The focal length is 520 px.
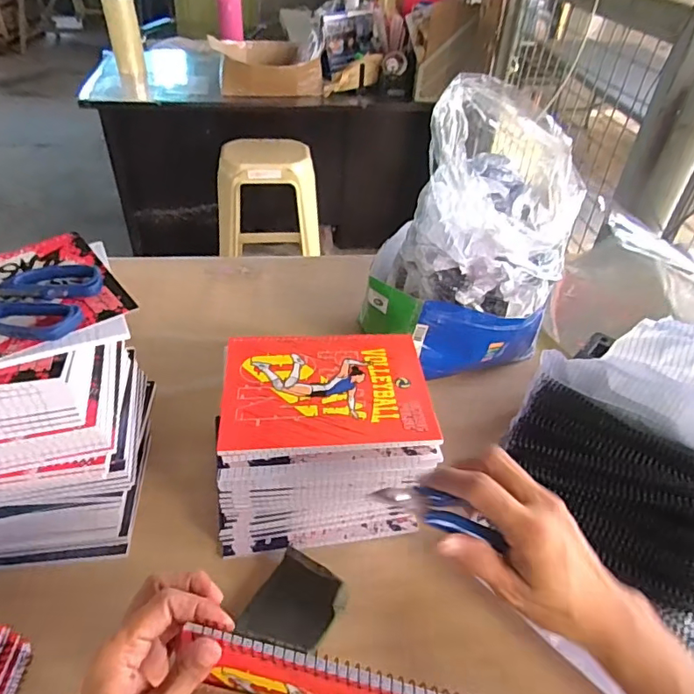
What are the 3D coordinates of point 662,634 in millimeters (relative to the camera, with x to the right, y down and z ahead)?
(188, 172, 309)

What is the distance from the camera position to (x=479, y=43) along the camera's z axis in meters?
1.86

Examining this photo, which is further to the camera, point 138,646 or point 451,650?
point 451,650

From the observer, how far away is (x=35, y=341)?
39.2 cm

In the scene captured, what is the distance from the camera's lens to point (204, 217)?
8.587 ft

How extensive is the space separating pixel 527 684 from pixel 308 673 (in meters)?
0.25

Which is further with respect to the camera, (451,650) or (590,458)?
(590,458)

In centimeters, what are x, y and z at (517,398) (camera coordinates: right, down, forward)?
(23.1, 6.9, 70.2)

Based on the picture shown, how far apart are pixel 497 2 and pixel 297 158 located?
898mm

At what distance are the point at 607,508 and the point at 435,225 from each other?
33.9 cm

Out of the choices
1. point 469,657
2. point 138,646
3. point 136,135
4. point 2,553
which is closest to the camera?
point 138,646

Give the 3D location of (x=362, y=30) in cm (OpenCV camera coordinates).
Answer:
(6.8, -140.2, 229.5)

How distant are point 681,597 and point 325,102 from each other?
7.006 ft

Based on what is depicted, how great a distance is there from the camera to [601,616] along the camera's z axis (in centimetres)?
30.0

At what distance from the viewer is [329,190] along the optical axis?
2642mm

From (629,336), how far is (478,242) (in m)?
0.19

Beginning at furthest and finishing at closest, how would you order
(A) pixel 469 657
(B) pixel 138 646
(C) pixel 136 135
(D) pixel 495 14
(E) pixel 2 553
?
1. (C) pixel 136 135
2. (D) pixel 495 14
3. (E) pixel 2 553
4. (A) pixel 469 657
5. (B) pixel 138 646

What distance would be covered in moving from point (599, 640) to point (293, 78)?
7.125 feet

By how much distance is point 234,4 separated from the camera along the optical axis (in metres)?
2.33

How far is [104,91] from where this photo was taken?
6.995 feet

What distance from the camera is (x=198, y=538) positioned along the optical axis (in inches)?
20.45

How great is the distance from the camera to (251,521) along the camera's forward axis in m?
0.51
